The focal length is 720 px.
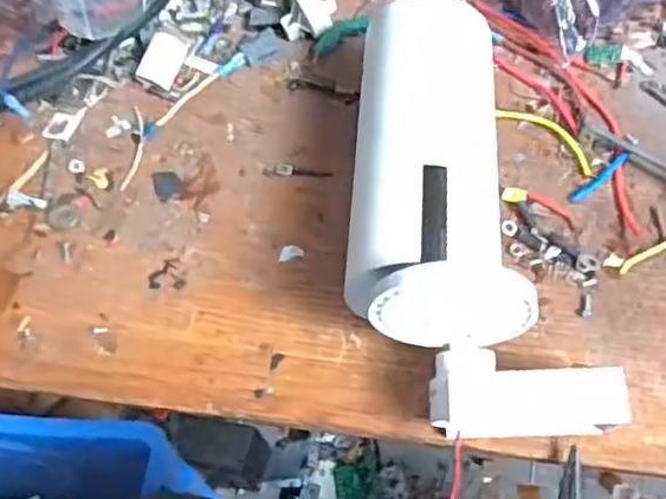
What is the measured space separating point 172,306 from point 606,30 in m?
0.345

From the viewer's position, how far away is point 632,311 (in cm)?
39.1

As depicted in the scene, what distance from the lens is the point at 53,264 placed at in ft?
1.457

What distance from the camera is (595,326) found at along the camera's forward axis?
387 millimetres

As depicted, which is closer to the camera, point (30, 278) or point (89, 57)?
point (30, 278)

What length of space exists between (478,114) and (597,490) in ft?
2.647

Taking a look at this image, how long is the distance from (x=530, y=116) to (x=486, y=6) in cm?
10.9

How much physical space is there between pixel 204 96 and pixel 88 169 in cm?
9.0

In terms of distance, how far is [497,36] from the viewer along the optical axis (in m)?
0.503

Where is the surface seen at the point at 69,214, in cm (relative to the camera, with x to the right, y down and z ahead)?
(-16.0, -2.2, 46.0)

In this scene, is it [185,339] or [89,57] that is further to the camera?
[89,57]

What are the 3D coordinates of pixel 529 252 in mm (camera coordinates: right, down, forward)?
(115, 2, 414)

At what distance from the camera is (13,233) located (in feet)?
1.494

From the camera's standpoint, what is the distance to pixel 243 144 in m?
0.477

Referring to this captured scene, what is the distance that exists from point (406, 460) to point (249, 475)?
0.761 feet

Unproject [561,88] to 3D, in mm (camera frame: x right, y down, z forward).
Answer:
(154, -109, 474)

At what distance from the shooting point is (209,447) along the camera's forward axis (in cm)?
100.3

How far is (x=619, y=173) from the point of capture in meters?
0.434

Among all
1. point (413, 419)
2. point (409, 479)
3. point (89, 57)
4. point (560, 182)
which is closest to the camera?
point (413, 419)

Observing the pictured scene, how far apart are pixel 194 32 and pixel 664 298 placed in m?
0.365

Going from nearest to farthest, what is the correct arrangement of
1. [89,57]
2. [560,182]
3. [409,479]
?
[560,182] < [89,57] < [409,479]

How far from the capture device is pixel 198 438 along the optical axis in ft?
3.322

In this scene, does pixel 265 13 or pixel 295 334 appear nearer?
pixel 295 334
